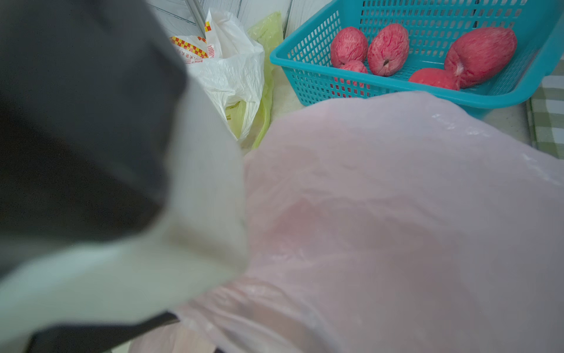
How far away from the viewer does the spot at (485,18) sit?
12.0 in.
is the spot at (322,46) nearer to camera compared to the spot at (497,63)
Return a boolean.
False
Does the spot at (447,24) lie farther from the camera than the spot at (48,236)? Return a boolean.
True
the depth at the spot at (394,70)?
14.1 in.
